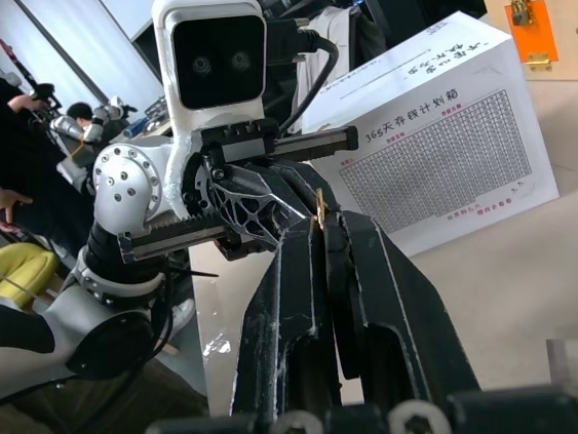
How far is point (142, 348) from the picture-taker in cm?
34.9

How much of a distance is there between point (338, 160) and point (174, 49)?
0.624ft

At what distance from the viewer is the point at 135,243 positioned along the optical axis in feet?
0.561

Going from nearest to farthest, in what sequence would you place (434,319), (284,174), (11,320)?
(434,319) < (284,174) < (11,320)

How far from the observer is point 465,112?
291 mm

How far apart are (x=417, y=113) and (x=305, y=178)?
0.601 feet

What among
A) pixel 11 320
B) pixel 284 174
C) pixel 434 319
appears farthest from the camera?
pixel 11 320

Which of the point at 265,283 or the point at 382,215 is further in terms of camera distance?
the point at 382,215

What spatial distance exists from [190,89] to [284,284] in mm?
129

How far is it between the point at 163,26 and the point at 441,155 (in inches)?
9.01

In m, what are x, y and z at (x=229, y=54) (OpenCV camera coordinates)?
(-0.025, -0.068, 0.168)

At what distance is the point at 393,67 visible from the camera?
0.342 m

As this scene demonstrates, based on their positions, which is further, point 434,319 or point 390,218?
point 390,218

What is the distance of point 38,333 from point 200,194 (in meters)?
0.210

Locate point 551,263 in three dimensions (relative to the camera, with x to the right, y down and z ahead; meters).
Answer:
(0.198, 0.035, 0.306)

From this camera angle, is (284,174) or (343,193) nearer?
(284,174)

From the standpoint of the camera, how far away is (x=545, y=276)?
299 millimetres

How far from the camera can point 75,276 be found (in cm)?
33.2

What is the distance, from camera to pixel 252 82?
181 mm

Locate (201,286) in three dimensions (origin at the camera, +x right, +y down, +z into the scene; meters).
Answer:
(-0.103, 0.082, 0.481)

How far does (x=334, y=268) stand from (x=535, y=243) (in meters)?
0.317

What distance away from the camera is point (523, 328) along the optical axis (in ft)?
0.890

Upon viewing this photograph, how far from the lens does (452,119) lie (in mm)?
295
